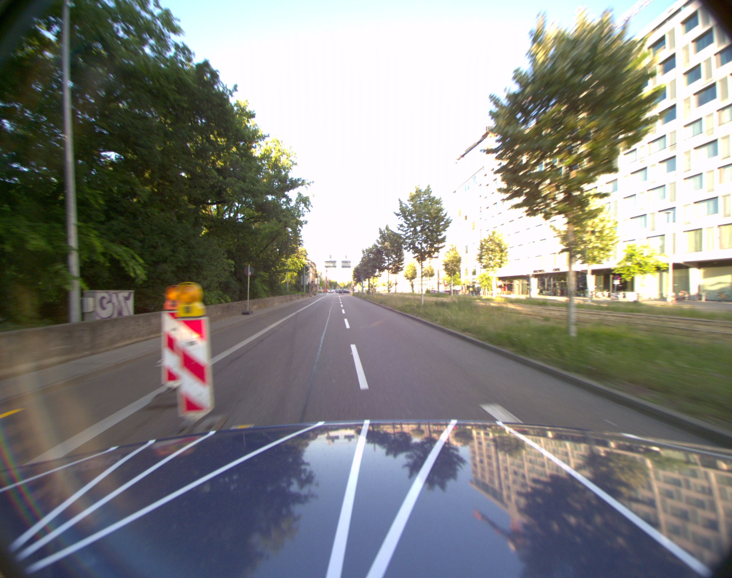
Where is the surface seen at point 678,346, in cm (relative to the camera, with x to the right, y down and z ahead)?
(701, 123, 580)

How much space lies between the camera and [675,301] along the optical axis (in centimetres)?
2668

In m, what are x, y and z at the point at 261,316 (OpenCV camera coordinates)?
(-6.46, 1.51, 15.72)

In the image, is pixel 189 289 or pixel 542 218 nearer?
pixel 542 218

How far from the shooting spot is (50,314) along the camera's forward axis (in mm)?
8550

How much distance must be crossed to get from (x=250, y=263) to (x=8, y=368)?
50.5 ft

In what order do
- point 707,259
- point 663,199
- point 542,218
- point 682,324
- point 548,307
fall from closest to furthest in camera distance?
point 542,218, point 682,324, point 548,307, point 707,259, point 663,199

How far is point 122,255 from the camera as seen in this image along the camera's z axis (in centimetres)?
762

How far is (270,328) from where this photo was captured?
11.3m

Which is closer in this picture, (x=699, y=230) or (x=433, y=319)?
(x=433, y=319)

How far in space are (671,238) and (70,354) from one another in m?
46.6

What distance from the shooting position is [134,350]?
702cm

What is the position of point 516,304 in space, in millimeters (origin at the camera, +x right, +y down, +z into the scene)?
(12102, 982, 20813)

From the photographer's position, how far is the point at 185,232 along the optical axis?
35.4ft

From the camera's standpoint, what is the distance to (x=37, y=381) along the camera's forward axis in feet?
15.5

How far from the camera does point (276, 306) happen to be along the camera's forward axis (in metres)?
23.5

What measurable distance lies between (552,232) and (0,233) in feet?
37.6

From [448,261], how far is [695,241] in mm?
24343

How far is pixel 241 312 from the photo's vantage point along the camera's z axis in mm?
15094

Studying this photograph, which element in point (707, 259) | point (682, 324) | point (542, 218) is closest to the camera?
point (542, 218)

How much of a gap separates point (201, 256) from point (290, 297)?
65.7 ft

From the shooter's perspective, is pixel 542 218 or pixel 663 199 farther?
pixel 663 199

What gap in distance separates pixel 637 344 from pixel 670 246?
37020 millimetres
